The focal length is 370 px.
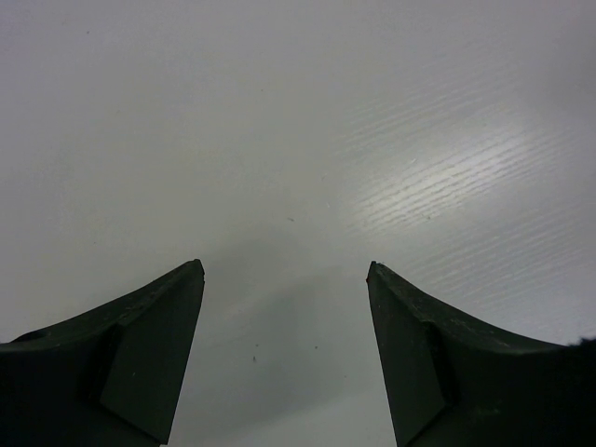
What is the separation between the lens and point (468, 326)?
83mm

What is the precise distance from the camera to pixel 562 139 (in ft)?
0.746

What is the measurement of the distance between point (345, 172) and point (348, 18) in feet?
0.338

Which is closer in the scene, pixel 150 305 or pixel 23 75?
pixel 150 305

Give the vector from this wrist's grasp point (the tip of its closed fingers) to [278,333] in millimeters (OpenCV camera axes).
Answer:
(-8, 52, 86)

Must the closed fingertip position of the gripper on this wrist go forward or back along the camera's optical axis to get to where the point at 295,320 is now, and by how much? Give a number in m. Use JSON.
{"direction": "forward", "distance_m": 0.086}

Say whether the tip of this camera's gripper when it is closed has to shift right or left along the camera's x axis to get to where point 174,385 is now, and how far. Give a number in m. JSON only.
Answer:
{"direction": "left", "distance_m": 0.035}

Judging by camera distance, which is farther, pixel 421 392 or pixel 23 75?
pixel 23 75

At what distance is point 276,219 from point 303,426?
134 millimetres

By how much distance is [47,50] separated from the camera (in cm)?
25.4

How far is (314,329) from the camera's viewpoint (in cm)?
23.4

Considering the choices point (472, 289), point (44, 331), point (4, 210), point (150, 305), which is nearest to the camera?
point (44, 331)

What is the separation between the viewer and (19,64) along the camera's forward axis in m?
0.255

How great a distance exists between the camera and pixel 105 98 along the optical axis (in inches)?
9.82

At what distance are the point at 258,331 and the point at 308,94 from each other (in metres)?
0.159

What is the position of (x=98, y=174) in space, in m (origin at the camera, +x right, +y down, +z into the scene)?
(-0.139, -0.034, 0.248)

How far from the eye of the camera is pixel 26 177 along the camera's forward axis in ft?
0.825

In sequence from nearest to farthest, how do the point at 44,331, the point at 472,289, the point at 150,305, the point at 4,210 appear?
the point at 44,331
the point at 150,305
the point at 472,289
the point at 4,210

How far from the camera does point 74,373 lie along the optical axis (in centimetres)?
6.6

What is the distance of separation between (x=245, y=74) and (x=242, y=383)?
0.667ft

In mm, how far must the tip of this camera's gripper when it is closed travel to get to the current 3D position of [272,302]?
94

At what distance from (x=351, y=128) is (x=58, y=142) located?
7.95 inches

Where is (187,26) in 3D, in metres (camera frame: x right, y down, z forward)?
(-0.078, -0.135, 0.247)

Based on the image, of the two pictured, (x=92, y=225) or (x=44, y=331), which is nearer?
(x=44, y=331)

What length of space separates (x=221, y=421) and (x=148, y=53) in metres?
0.252

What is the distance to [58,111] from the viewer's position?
0.252 meters

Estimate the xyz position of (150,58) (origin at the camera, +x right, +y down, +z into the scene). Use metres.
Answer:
(-0.104, -0.114, 0.248)
